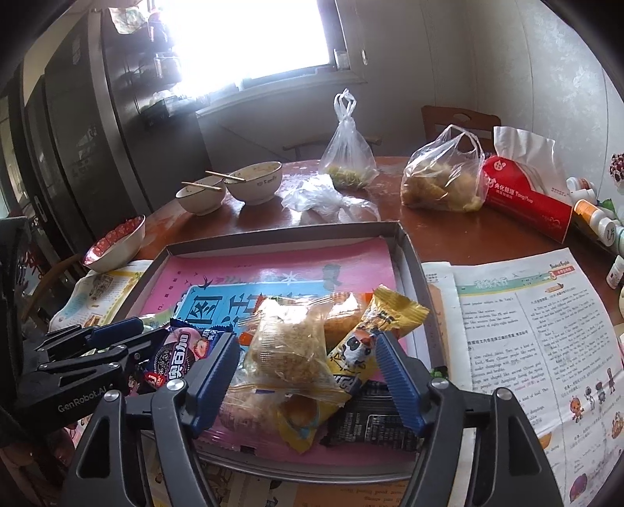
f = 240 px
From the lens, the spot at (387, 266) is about 8.7 inches away.
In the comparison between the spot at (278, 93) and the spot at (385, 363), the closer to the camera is the spot at (385, 363).
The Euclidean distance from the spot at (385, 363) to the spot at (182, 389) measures 3.3 inches.
